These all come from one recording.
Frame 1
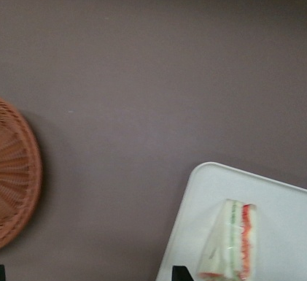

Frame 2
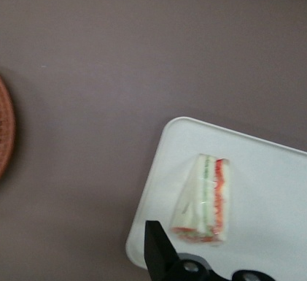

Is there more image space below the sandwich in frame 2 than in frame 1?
yes
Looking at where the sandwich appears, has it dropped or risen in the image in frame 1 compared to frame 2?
dropped
